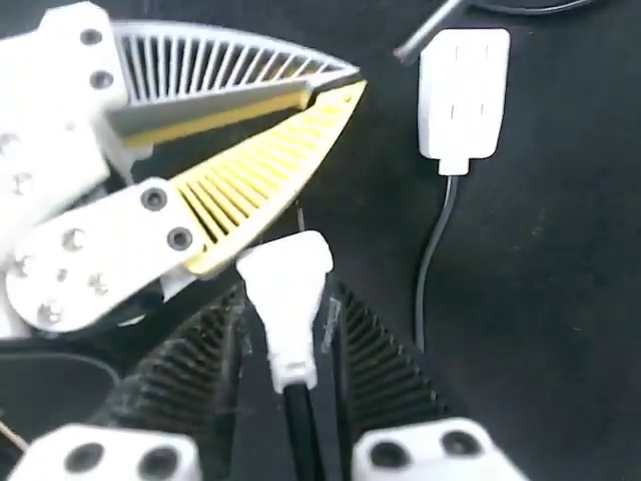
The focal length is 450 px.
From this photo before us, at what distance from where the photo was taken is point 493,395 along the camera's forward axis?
0.787ft

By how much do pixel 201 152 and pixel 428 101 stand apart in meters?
0.099

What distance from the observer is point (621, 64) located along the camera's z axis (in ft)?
0.645

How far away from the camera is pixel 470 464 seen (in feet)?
0.242

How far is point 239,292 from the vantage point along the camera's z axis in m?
0.125

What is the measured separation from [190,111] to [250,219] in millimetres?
33

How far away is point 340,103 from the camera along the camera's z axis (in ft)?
0.413

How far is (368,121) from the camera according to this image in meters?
0.203

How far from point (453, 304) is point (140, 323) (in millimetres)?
154

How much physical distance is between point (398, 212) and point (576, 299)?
10.0cm

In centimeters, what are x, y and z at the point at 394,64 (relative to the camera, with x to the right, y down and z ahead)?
(3.4, -7.2, 19.5)

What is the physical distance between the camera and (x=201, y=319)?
0.113m

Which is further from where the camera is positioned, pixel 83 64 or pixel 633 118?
pixel 633 118

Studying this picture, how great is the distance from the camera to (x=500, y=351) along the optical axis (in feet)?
0.767

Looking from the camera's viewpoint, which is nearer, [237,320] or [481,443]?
[481,443]

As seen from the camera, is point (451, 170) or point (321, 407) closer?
point (451, 170)

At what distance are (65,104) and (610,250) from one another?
0.761 feet

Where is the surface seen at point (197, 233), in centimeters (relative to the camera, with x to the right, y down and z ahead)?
(-2.5, 0.0, 9.9)

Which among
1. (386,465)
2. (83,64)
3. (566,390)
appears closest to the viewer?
(386,465)

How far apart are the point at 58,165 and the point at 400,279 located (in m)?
0.164

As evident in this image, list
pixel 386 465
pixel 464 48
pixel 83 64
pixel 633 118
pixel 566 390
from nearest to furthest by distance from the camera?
pixel 386 465, pixel 83 64, pixel 464 48, pixel 633 118, pixel 566 390

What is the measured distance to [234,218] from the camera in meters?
0.106

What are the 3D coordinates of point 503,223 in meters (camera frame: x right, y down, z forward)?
(0.090, -0.005, 0.217)
